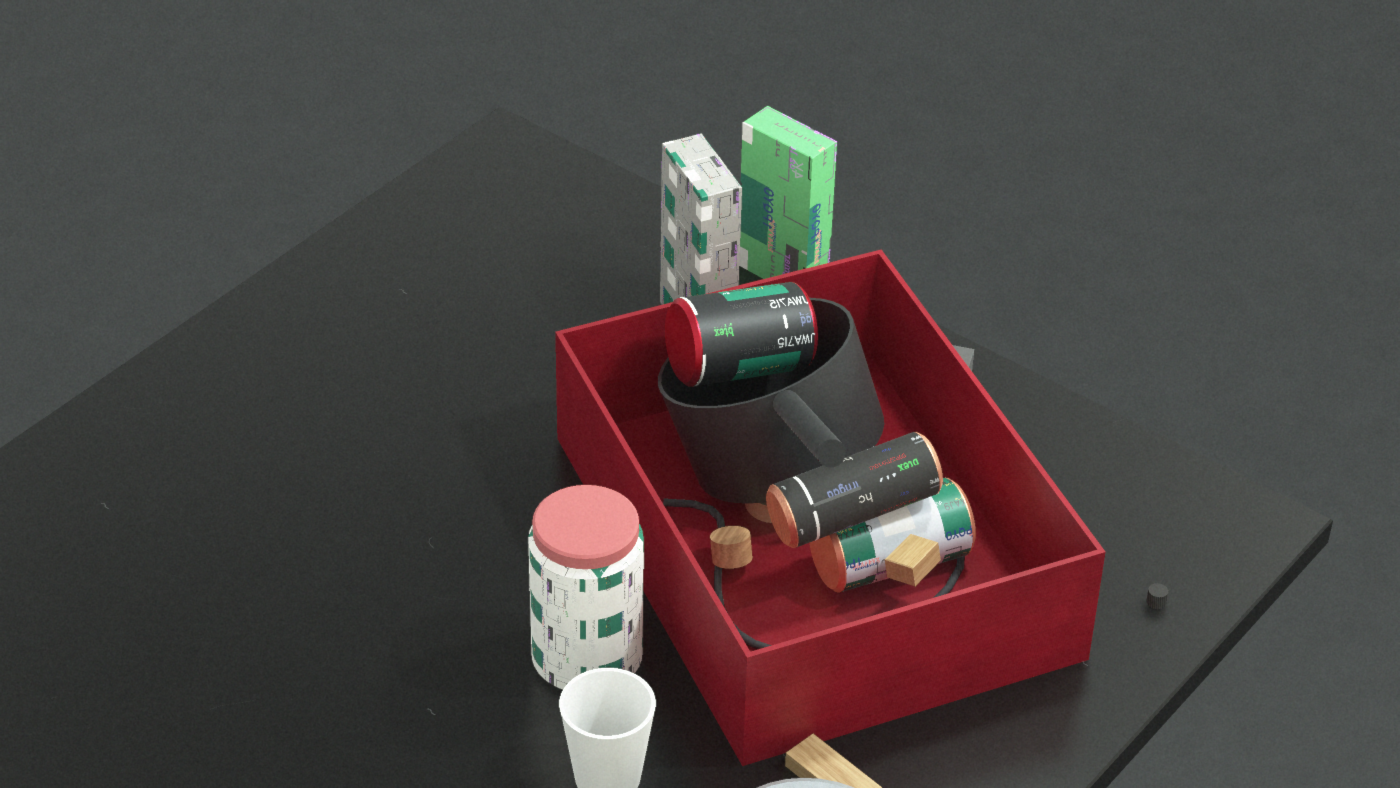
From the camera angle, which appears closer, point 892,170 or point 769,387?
point 769,387

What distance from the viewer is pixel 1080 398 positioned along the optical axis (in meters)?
2.539

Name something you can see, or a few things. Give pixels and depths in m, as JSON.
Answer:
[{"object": "cylinder", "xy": [731, 547], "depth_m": 2.337}, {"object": "box", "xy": [785, 195], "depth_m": 2.573}]

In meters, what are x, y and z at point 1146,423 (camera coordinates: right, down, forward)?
(0.599, 0.040, 3.887)

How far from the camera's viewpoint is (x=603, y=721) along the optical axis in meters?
2.198

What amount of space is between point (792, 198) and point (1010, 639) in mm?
512

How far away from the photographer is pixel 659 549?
89.67 inches

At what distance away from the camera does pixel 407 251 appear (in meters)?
2.676

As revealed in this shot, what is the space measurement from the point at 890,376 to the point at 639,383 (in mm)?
227

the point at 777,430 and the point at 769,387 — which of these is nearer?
the point at 777,430

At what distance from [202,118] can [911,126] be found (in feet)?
3.511

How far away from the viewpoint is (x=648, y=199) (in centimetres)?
274.1

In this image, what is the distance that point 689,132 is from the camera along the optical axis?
436.2cm

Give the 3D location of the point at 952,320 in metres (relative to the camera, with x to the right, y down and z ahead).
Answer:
(0.352, -0.103, 4.042)

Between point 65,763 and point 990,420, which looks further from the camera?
point 990,420

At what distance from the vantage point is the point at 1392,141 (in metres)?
4.379

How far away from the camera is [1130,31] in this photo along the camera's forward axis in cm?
458.7

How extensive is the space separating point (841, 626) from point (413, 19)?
8.514 feet
